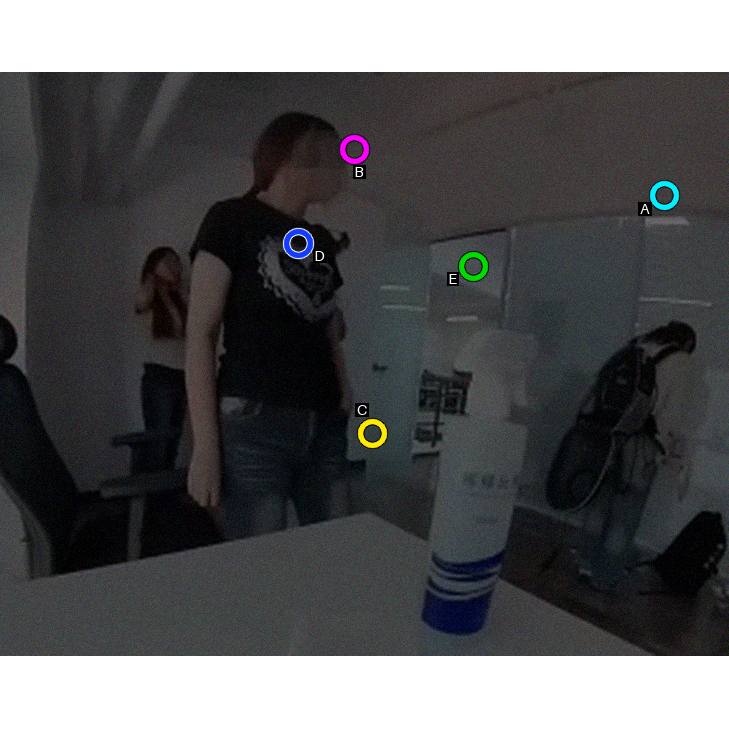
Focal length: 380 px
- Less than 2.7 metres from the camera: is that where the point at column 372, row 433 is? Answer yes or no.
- No
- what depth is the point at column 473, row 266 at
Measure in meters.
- 3.62 metres
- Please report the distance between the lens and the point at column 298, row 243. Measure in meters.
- 0.90 metres
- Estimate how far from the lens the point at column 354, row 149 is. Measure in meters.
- 3.47 metres
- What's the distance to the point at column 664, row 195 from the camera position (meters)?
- 2.31 metres
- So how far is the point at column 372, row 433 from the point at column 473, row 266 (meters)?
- 1.83 metres
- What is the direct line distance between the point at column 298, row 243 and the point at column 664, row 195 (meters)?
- 2.78 metres
